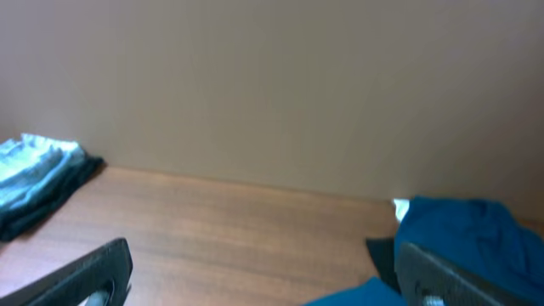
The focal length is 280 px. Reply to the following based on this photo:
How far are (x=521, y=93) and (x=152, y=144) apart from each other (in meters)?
0.73

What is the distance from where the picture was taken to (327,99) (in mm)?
506

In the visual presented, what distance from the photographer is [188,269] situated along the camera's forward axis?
0.49 meters

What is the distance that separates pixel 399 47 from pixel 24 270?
73.8 centimetres

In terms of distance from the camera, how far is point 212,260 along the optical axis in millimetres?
503

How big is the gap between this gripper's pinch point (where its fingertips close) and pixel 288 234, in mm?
481

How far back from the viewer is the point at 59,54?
557 mm

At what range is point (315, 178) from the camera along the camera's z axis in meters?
0.63

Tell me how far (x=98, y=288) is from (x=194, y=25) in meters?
0.48

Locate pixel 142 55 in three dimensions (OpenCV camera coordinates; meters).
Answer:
(-0.243, -0.185, 0.524)

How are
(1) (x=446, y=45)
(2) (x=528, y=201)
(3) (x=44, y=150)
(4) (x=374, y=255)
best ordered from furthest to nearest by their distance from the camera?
(3) (x=44, y=150)
(2) (x=528, y=201)
(4) (x=374, y=255)
(1) (x=446, y=45)

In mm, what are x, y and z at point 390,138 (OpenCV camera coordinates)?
(235, -28, 532)

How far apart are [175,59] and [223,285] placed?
0.41 meters

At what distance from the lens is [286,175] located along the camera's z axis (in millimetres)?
642

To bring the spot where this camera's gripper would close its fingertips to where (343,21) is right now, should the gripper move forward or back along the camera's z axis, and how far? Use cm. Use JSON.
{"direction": "forward", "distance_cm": 32.8}

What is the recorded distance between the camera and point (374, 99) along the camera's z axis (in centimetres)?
49.0

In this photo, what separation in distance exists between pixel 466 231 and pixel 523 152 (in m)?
0.18

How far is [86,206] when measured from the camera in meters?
0.61

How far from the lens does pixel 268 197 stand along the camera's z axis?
0.65 metres

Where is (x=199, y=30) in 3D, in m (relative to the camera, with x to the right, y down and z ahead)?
(-0.121, -0.211, 0.473)

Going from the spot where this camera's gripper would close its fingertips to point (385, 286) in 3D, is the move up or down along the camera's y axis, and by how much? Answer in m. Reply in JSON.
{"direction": "down", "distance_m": 0.189}

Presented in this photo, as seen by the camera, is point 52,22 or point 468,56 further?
point 52,22

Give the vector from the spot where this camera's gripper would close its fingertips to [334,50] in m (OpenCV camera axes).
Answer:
(0.107, -0.202, 0.357)

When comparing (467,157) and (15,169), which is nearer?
(467,157)

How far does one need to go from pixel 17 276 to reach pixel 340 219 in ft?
1.97

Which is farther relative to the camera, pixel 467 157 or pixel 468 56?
pixel 467 157

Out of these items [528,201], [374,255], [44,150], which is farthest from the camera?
[44,150]
